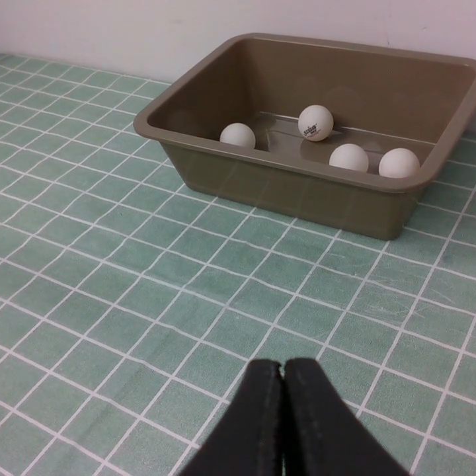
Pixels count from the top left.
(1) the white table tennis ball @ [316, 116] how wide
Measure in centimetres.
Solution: 3.5 cm.
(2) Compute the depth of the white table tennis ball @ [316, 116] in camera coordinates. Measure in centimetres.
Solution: 60.8 cm.
